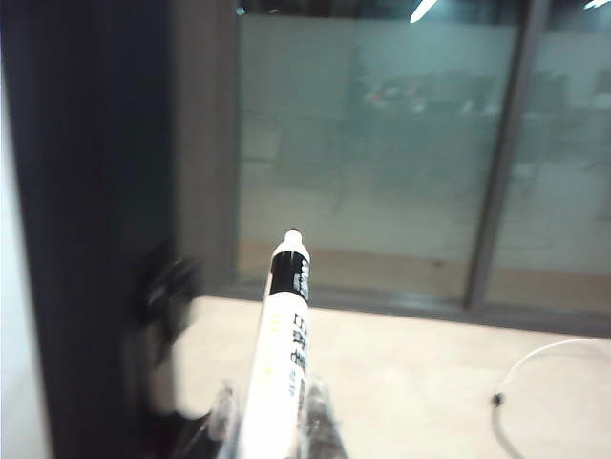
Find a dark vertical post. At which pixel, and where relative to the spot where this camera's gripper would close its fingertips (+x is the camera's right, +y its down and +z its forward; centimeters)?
(91, 230), offset (-4.2, -3.7, 0.5)

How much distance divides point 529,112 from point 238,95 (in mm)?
1102

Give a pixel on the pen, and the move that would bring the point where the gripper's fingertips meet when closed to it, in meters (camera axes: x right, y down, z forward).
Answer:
[278, 345], offset (0.001, -0.008, 0.011)

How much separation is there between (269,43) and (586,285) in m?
1.628

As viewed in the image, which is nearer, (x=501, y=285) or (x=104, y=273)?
(x=104, y=273)

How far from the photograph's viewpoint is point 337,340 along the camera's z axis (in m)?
1.682

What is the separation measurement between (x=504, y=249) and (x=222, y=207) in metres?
1.177

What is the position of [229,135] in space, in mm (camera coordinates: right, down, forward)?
(-310, -353, 1655)

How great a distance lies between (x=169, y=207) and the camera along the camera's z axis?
135mm

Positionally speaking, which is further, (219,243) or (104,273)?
(219,243)

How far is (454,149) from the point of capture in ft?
5.572

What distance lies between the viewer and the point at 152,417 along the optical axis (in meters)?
0.136

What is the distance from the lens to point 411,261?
6.074ft

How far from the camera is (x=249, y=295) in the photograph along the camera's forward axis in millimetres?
1783

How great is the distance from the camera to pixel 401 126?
65.72 inches

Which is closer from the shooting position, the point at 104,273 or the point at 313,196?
the point at 104,273

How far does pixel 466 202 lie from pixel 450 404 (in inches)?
30.89

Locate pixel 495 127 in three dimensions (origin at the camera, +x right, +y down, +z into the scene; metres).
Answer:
(0.704, -0.384, 1.669)

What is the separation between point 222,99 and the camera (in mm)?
1615
